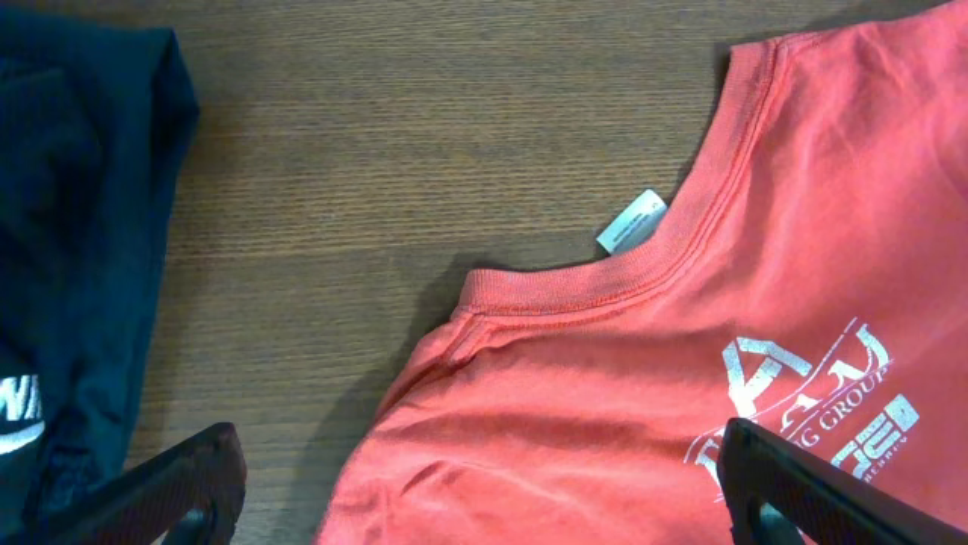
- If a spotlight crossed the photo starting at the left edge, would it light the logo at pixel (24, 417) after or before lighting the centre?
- Before
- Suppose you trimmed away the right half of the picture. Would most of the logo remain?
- Yes
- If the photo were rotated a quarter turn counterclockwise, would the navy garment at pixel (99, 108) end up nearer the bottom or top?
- Bottom
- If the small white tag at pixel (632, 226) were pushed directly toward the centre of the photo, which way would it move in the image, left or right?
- Left
